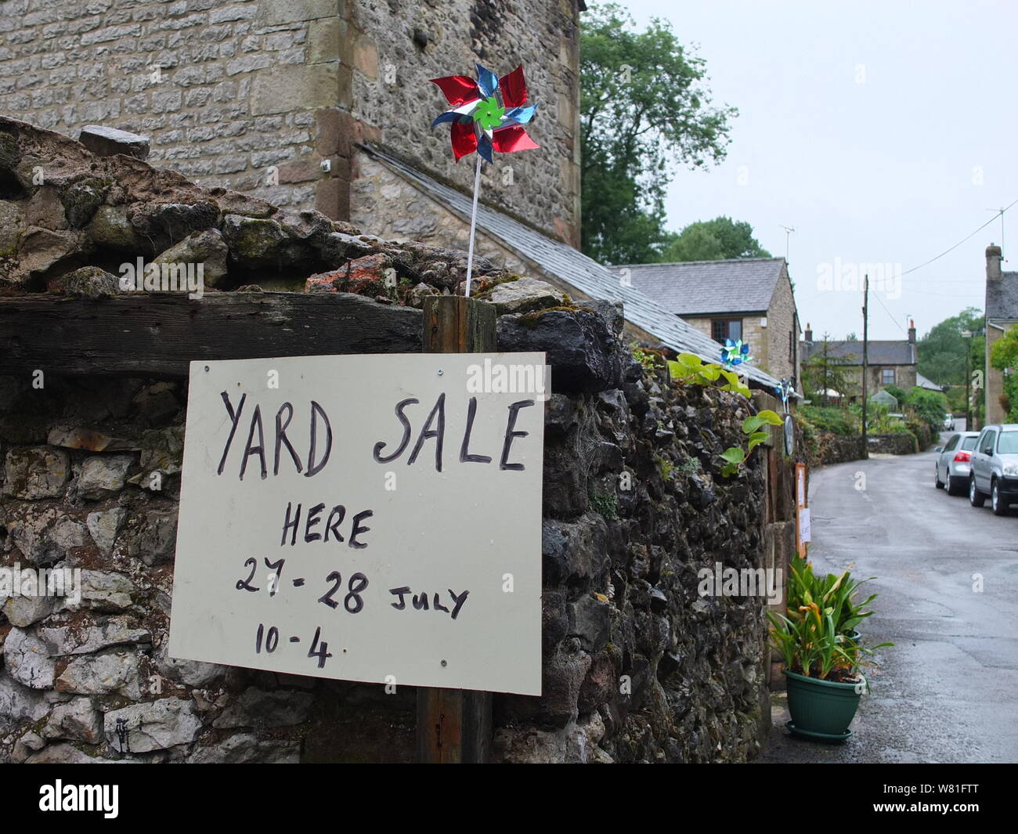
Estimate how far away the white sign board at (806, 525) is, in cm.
686.7
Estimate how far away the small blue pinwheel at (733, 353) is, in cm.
675.0
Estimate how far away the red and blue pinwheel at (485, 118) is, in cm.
253.7
